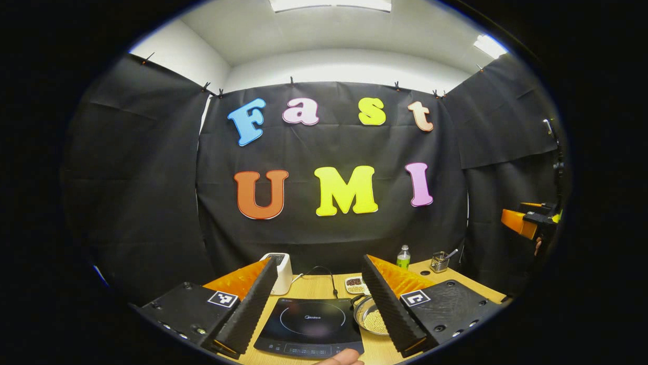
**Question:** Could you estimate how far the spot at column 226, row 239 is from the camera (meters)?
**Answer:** The spot at column 226, row 239 sits about 0.808 meters away.

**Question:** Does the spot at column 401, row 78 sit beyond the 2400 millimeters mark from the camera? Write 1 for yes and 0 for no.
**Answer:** 0

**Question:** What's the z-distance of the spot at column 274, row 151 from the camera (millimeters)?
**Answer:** About 935 millimeters from the camera.

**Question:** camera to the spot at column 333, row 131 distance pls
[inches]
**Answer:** I'd say 38.0 inches.

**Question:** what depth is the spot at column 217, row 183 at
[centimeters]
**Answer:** 86.8 centimeters from the camera.

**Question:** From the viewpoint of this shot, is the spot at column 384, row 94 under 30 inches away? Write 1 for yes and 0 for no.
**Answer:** 0

